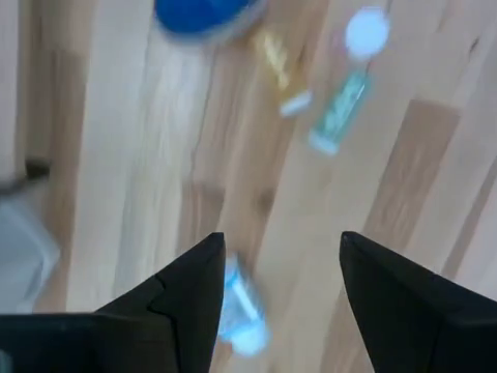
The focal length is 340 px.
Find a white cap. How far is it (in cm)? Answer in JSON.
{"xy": [367, 31], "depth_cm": 20.6}
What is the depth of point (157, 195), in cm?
30.4
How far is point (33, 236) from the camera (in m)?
0.296
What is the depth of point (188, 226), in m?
0.313
